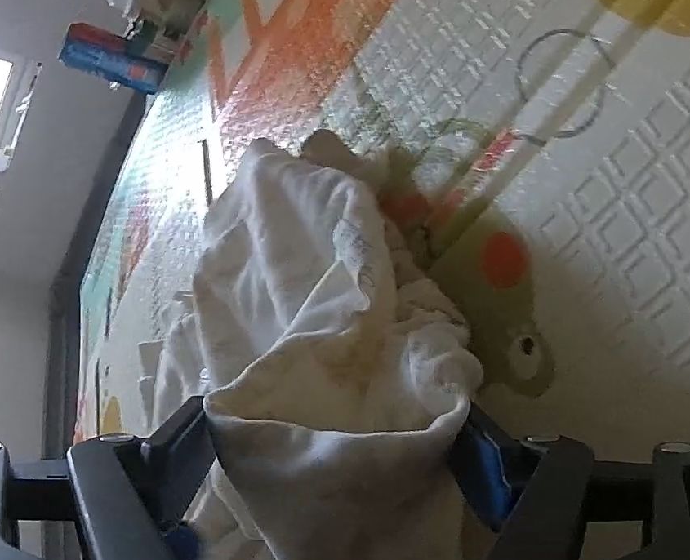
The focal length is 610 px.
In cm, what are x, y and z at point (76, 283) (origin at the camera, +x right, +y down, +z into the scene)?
(-91.1, 1.5, 193.0)

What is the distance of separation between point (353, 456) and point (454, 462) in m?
0.020

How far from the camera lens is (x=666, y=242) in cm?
15.1

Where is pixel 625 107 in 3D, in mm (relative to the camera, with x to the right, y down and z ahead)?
(87, -53, 170)

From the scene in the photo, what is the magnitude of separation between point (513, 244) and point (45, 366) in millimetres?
1950

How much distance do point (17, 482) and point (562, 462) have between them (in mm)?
81

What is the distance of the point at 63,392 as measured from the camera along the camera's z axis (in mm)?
1779

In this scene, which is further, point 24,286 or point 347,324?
point 24,286

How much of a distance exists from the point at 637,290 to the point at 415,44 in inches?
6.80

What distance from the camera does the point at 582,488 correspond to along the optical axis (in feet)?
0.249

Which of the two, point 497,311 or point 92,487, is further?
point 497,311

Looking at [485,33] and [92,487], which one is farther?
[485,33]

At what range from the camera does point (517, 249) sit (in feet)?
0.649

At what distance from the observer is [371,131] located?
0.953ft

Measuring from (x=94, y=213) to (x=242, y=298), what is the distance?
172.2 cm

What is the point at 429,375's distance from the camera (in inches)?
5.37

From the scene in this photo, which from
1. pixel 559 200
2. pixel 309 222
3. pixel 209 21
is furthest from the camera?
pixel 209 21

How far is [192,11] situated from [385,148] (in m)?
0.614

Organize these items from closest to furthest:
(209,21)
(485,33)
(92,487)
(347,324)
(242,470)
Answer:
(92,487), (242,470), (347,324), (485,33), (209,21)

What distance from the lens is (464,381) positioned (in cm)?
13.5

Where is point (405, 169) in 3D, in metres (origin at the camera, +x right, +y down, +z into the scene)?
(0.026, -0.048, 0.262)

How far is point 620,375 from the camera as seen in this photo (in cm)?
15.5

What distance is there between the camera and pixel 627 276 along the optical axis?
0.525 ft
